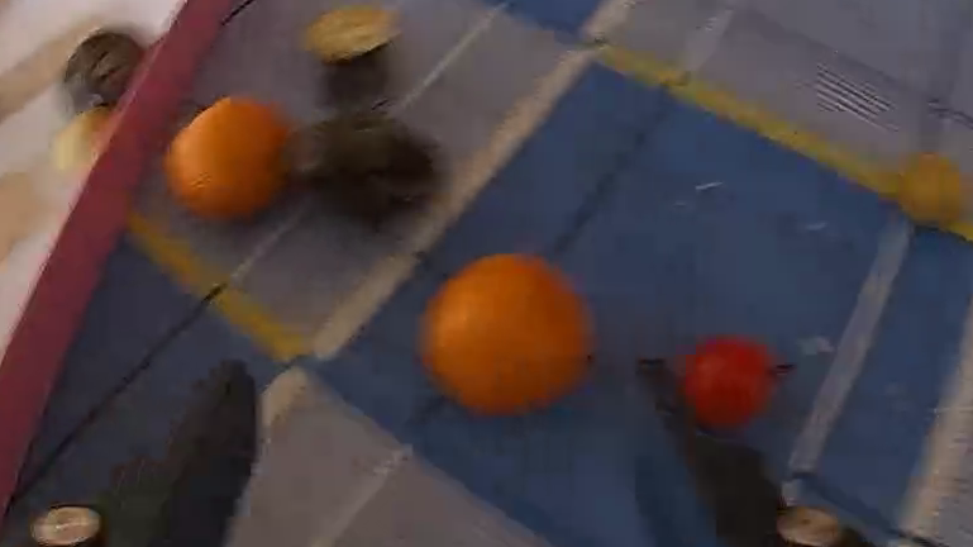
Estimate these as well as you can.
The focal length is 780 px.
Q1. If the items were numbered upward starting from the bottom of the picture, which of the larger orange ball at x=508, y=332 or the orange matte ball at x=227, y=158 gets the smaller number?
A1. the larger orange ball

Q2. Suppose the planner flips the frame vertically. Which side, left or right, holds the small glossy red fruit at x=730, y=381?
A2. right

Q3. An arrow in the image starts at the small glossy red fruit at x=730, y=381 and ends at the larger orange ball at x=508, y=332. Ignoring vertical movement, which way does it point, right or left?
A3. left

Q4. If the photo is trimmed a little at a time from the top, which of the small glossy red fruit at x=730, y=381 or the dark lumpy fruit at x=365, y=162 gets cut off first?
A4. the dark lumpy fruit

